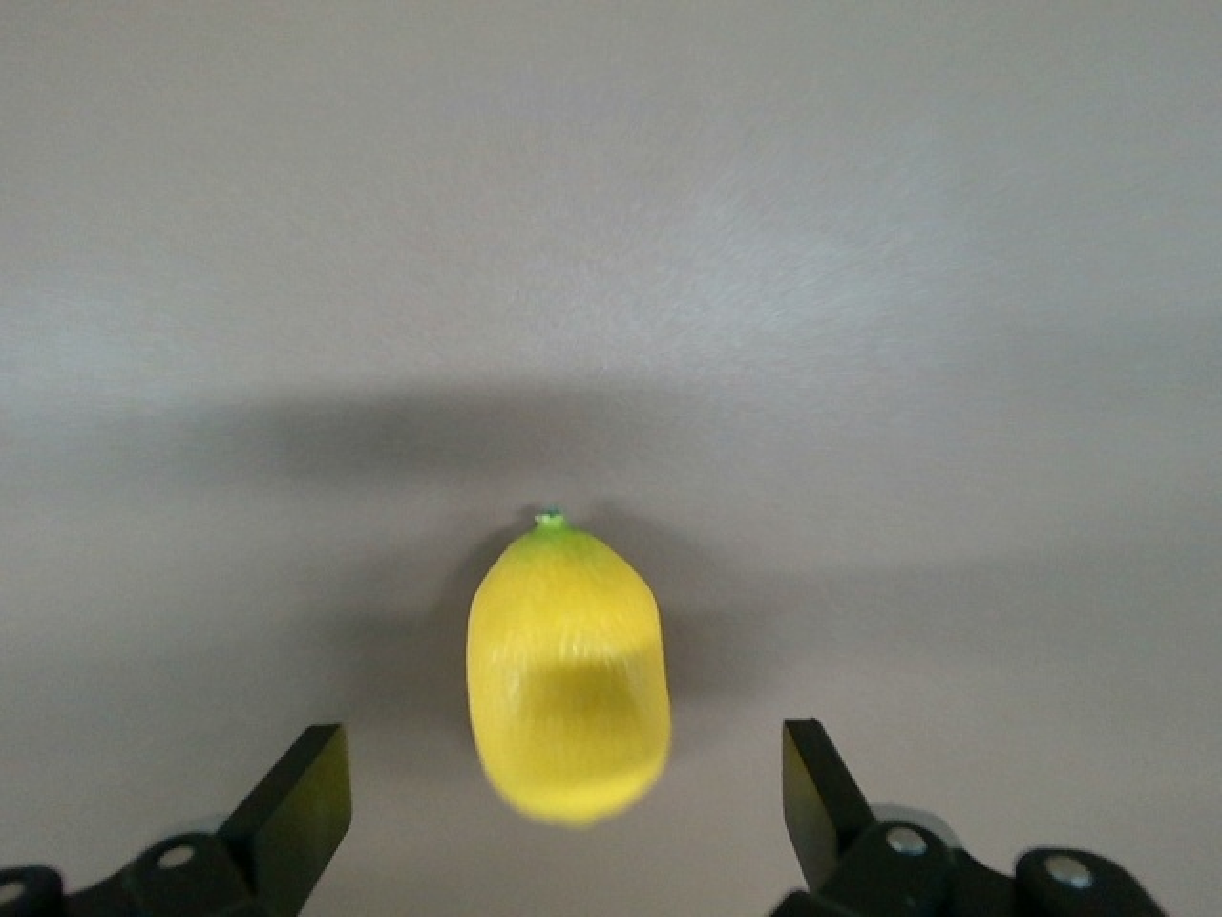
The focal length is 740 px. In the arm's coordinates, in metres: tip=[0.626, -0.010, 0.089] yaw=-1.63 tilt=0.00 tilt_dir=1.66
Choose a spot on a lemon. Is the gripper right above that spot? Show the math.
Lemon: pixel (568, 671)
Where the gripper would land: (573, 677)
Gap right in the picture ~ -0.001 m
Gap up in the picture ~ 0.002 m
Picture right, in the arm's axes = (cos(yaw), sin(yaw)) = (cos(-1.63), sin(-1.63)) = (-0.059, -0.998)
Picture up, in the arm's axes = (-sin(yaw), cos(yaw)) = (0.998, -0.059)
Move = gap right * picture right + gap up * picture up = -0.001 * (-0.059, -0.998) + 0.002 * (0.998, -0.059) = (0.002, 0.001) m
New position = tip + move = (0.626, -0.010) + (0.002, 0.001) = (0.628, -0.009) m
Distance to move = sqrt(0.002**2 + 0.001**2) = 0.002 m
Lined up (within 0.02 m)? 0.002 < 0.02, so yes
